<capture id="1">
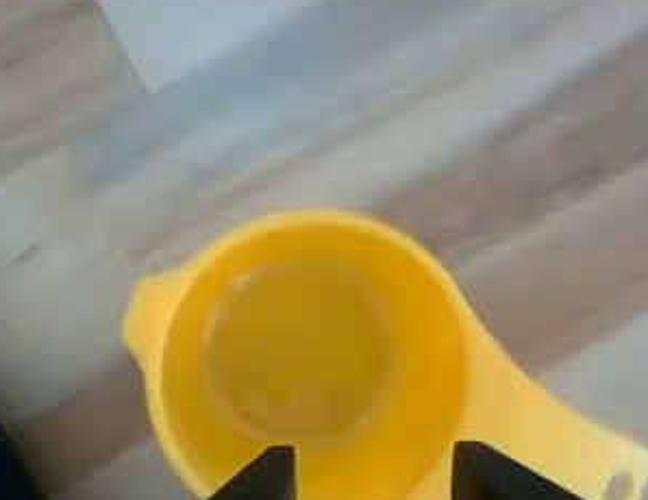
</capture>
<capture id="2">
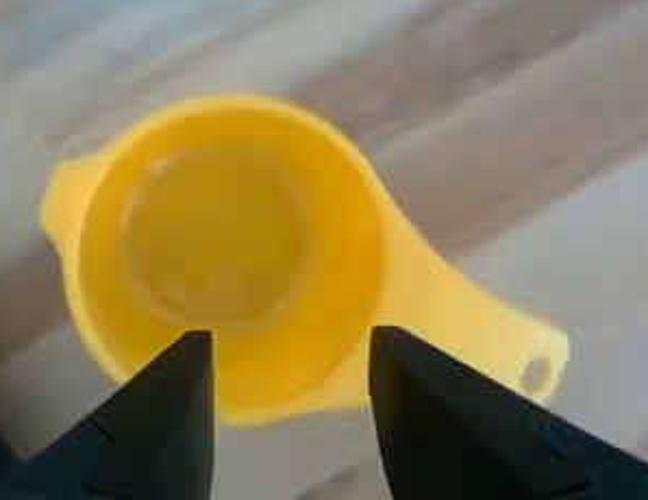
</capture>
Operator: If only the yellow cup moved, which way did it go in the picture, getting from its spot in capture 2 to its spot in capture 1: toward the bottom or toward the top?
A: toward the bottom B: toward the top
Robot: A
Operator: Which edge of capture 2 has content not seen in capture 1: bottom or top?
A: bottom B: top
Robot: A
